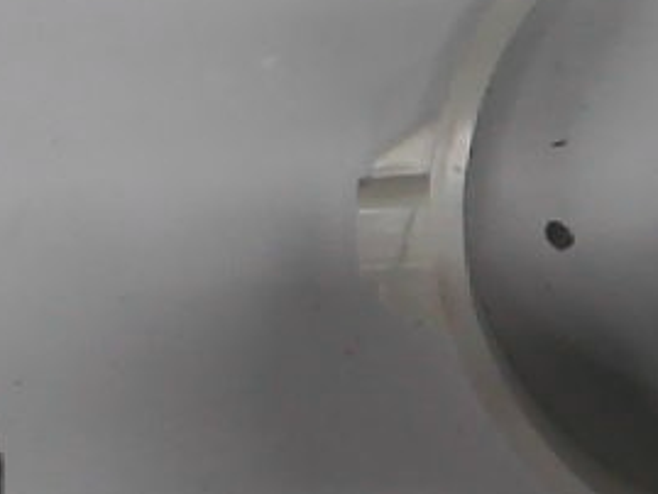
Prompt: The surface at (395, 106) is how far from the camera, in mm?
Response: The depth is 202 mm.

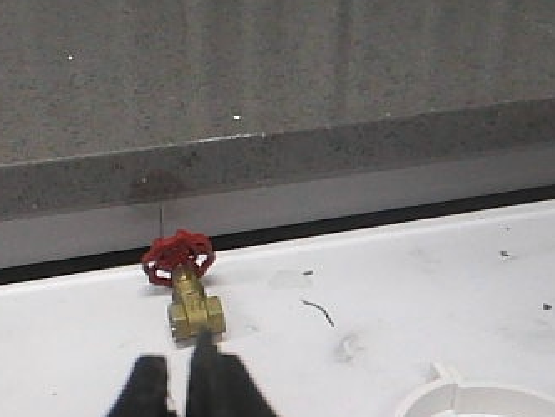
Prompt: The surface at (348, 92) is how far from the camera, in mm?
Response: The depth is 643 mm.

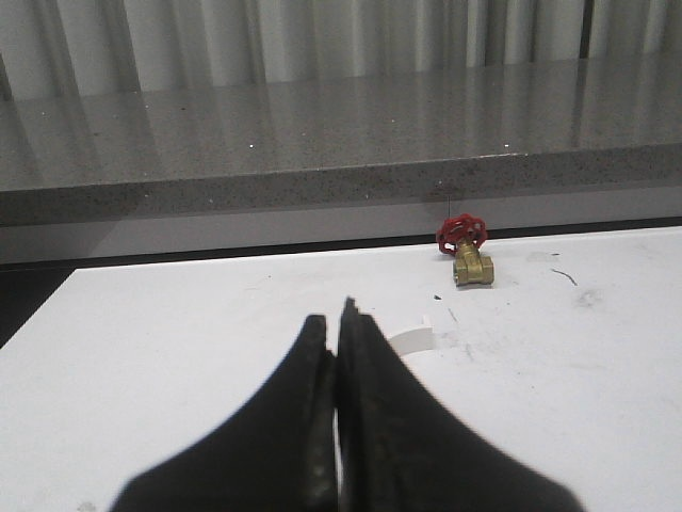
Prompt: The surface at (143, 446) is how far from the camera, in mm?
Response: The depth is 343 mm.

